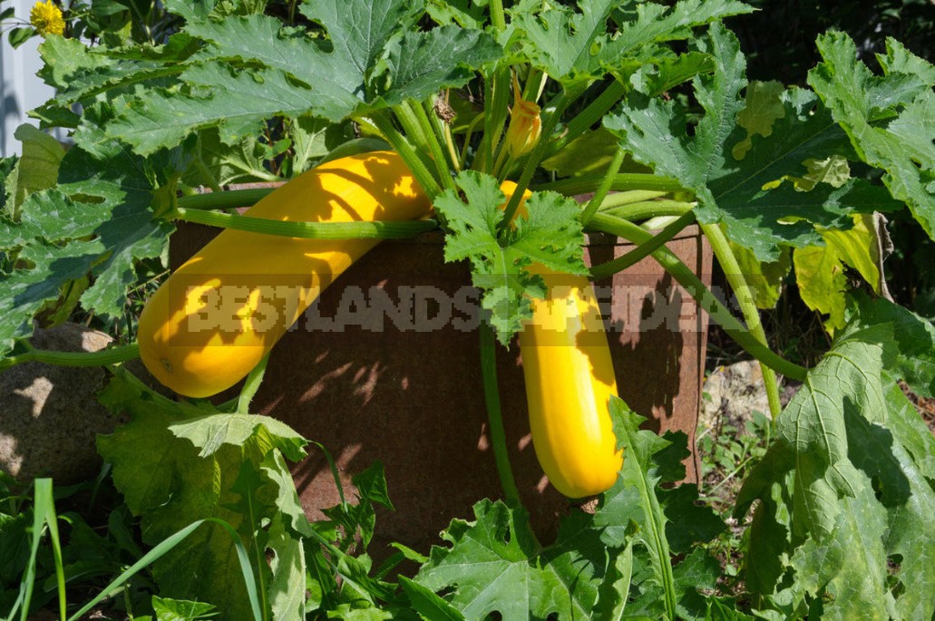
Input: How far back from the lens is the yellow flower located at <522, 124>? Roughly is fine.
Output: ~118 centimetres
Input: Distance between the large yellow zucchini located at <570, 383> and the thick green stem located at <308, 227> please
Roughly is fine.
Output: ~25 centimetres
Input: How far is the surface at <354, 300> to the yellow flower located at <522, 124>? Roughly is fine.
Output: ~21 centimetres
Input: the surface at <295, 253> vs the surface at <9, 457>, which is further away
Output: The surface at <9, 457>
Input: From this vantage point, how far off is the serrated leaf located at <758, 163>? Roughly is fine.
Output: ~115 centimetres
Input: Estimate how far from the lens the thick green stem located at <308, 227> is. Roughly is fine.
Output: ~115 centimetres
